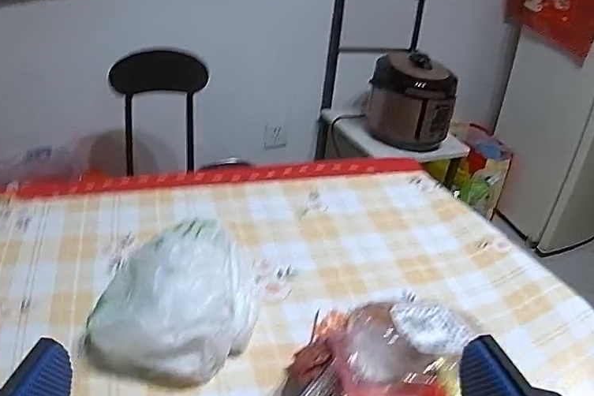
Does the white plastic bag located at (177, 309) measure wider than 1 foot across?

no

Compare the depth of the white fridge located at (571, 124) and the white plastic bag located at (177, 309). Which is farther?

the white fridge

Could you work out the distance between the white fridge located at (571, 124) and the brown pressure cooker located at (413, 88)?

around 2.3 feet

